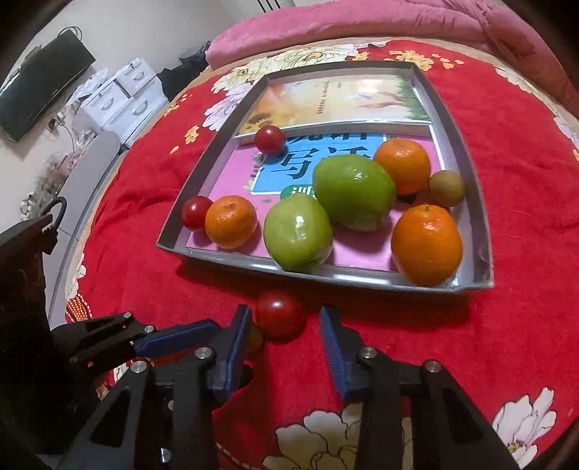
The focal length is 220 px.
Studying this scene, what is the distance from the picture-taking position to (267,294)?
0.131 m

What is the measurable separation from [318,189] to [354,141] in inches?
3.43

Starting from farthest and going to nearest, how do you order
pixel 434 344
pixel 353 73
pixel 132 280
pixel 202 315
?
pixel 353 73 → pixel 132 280 → pixel 202 315 → pixel 434 344

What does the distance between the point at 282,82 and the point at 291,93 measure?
0.051 meters

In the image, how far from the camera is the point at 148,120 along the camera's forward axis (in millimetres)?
1022

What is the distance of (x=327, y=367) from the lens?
0.116 meters

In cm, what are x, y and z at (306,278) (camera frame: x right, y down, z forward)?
(1.0, 1.3, 11.0)

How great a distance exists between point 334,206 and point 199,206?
10.4 cm

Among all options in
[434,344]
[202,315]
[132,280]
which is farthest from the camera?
[132,280]

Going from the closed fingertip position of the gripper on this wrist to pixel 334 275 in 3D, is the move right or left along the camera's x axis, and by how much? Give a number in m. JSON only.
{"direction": "right", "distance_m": 0.027}

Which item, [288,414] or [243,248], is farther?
[243,248]

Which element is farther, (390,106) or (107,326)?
(390,106)

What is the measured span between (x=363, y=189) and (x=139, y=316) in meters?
0.217

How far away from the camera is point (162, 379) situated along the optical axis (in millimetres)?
63

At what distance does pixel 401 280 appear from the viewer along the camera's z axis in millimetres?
116

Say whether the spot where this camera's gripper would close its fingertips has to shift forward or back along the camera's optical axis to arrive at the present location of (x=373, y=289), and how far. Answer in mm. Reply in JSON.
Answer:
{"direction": "back", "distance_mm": 32}

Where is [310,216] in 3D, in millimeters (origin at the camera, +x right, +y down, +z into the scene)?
(12, -19, 115)

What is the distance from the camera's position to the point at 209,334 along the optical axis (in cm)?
13.8

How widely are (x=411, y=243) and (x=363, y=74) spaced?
10.77 inches

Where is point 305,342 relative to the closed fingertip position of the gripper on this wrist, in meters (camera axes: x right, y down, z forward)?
(0.010, 0.017, -0.004)

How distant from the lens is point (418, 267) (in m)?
0.091

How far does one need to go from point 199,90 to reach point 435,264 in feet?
1.892

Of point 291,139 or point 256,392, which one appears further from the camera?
point 291,139

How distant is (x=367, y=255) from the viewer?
0.131 meters

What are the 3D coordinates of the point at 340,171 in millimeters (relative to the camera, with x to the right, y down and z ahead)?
(30, -46, 117)

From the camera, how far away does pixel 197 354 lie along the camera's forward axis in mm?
74

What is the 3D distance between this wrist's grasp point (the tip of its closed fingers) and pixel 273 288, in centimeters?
2.2
